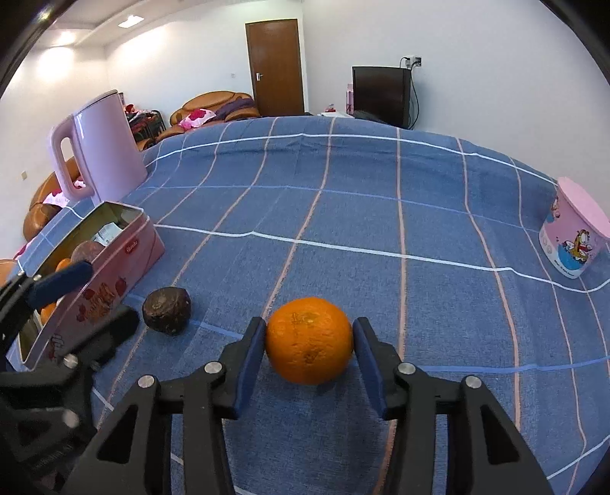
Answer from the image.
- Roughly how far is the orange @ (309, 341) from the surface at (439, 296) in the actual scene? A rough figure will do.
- 11 cm
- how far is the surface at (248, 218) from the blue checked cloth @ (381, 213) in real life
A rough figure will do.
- 13 cm
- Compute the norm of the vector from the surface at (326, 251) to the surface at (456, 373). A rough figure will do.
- 13 cm
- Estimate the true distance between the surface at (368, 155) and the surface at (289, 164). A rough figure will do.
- 10 cm
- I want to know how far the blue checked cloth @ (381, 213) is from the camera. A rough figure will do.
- 22 cm
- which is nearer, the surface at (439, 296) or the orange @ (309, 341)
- The orange @ (309, 341)
